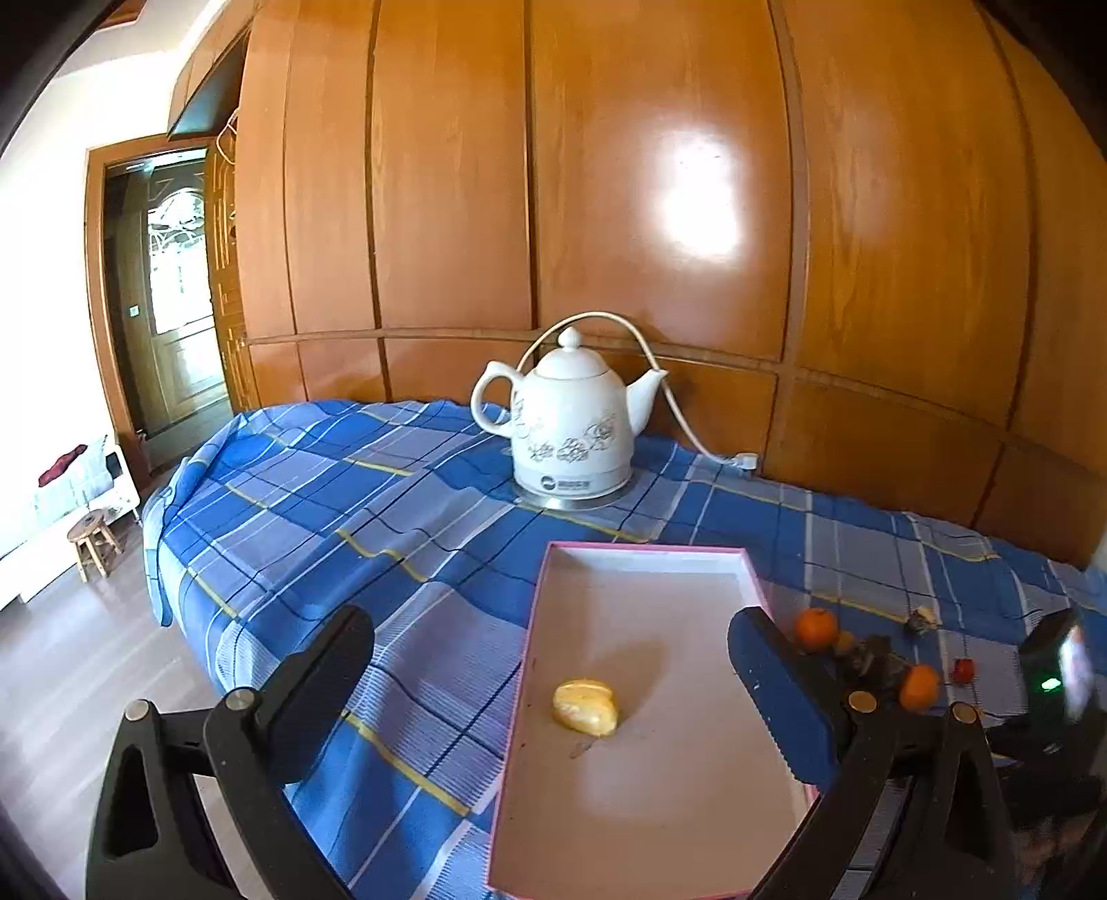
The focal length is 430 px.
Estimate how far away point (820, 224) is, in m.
0.38
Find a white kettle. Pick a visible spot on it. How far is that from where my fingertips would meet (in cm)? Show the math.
Where the fingertips would meet: pixel (549, 594), depth ≈ 13.1 cm
White kettle: pixel (572, 424), depth ≈ 45.8 cm
Ahead = object depth - fingertip depth = 45.8 - 13.1 = 32.7 cm
Right of the fingertips ≈ 2.4 cm
Down from the fingertips ≈ -9.8 cm
Distance = √(ahead² + right² + down²) = √(32.7² + 2.4² + (-9.8)²) = 34.2 cm
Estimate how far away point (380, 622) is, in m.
0.34
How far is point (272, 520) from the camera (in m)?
0.49
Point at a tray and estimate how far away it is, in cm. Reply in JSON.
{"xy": [663, 782], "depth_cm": 21.3}
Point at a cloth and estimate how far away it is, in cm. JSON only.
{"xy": [332, 512], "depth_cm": 50.9}
